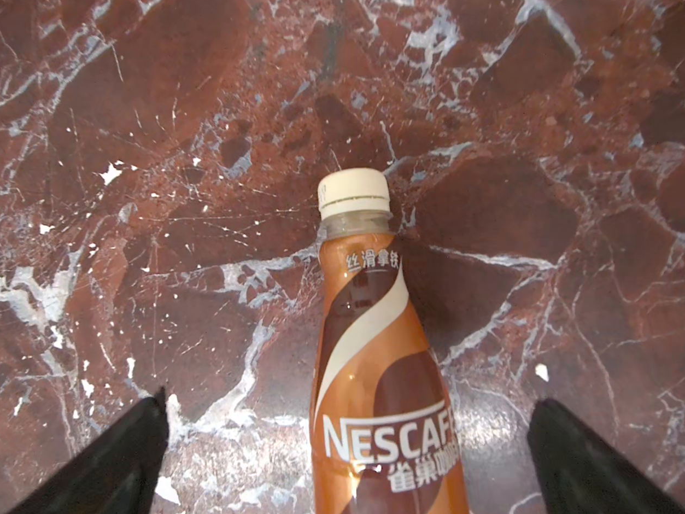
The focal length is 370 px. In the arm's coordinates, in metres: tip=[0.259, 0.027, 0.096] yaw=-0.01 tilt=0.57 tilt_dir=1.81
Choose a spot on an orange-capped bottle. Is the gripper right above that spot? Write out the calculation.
Orange-capped bottle: at (387, 467)
Spot straight below the gripper: (355, 368)
Error right in the image ≈ 0.011 m
Error up in the image ≈ -0.028 m
Image right, in the arm's axes = (cos(yaw), sin(yaw)) = (cos(-0.01), sin(-0.01)) = (1.000, -0.010)
Image up, in the arm's axes = (-sin(yaw), cos(yaw)) = (0.010, 1.000)
Move = error right × image right + error up × image up = 0.011 × (1.000, -0.010) + (-0.028) × (0.010, 1.000) = (0.011, -0.028) m
New position = tip + move = (0.259, 0.027) + (0.011, -0.028) = (0.270, -0.001) m
Length of the move = √(0.011² + (-0.028)²) = 0.030 m
Lined up (within 0.02 m)? 0.030 ≥ 0.02, so no
